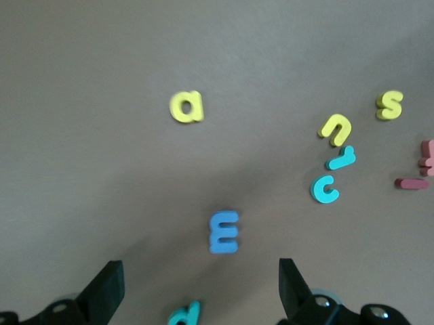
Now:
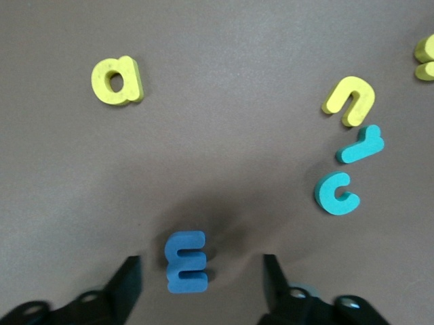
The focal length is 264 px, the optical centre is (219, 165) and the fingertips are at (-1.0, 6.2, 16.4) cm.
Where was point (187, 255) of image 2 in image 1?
[225, 227]
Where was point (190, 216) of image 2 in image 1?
[227, 201]
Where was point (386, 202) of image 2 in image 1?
[355, 196]
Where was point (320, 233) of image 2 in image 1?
[312, 216]
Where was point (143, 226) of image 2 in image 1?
[195, 206]
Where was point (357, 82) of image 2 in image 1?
[341, 118]
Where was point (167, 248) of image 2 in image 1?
[212, 221]
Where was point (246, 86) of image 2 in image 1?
[270, 115]
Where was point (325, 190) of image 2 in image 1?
[318, 186]
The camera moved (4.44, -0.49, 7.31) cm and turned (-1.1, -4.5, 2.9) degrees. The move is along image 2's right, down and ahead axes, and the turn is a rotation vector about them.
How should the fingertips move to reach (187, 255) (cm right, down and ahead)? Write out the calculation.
Match in image 1: (225, 227)
Lens distortion: small
With the camera's turn undone = (225, 227) rotated by (1.1, 4.5, -2.9) degrees = (249, 221)
Disparity in x = 249 - 187 = 62 px
Pixels from centre = 249 - 219 = 30 px
Depth = (focal length * move right - pixels from centre * move ahead) / disparity = (264 * 4.44 - 30 * 7.31) / 62 = (1172.16 - 219.3) / 62 = 952.86 / 62 = 15.4 cm
Right of the camera = (x - centre x) * depth / focal length = (187 - 219) * 15.4 / 264 = -1.9 cm
Down from the camera = (y - centre y) * depth / focal length = (255 - 165) * 15.4 / 264 = 5.2 cm
Offset = (right, down, depth) - fingertips = (-1.9, 5.2, 15.4) - (-1.0, 6.2, 16.4) = (-0.9, -1.0, -1.0) cm
Between the fingers? maybe
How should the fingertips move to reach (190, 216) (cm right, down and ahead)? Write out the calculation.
Match in image 1: (227, 201)
Lens distortion: small
With the camera's turn undone = (227, 201) rotated by (1.1, 4.5, -2.9) degrees = (249, 195)
Disparity in x = 249 - 190 = 59 px
Pixels from centre = 249 - 219 = 30 px
Depth = (focal length * move right - pixels from centre * move ahead) / disparity = (264 * 4.44 - 30 * 7.31) / 59 = (1172.16 - 219.3) / 59 = 952.86 / 59 = 16.2 cm
Right of the camera = (x - centre x) * depth / focal length = (190 - 219) * 16.2 / 264 = -1.8 cm
Down from the camera = (y - centre y) * depth / focal length = (216 - 165) * 16.2 / 264 = 3.1 cm
Offset = (right, down, depth) - fingertips = (-1.8, 3.1, 16.2) - (-1.0, 6.2, 16.4) = (-0.8, -3.1, -0.2) cm
Between the fingers? no
